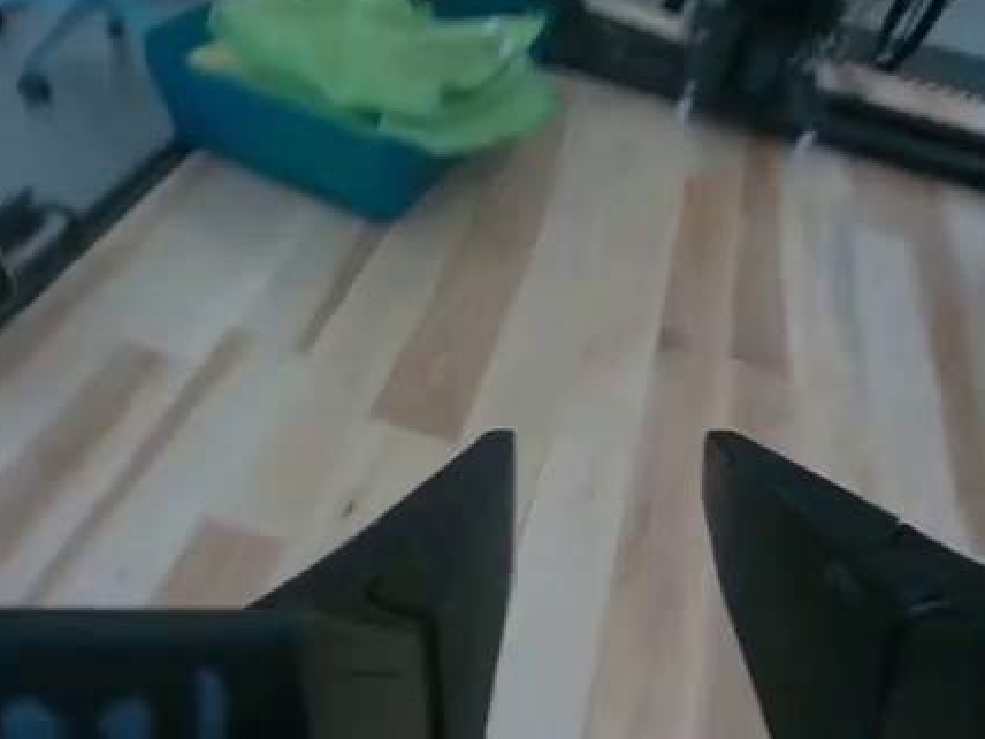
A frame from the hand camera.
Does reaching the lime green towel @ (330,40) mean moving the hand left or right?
Left.
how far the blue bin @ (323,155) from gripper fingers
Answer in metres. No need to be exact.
Approx. 0.39 m.
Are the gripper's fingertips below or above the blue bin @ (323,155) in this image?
Below.
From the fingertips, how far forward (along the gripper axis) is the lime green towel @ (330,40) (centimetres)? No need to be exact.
Approx. 39 cm.
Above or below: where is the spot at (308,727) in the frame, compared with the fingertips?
Below.
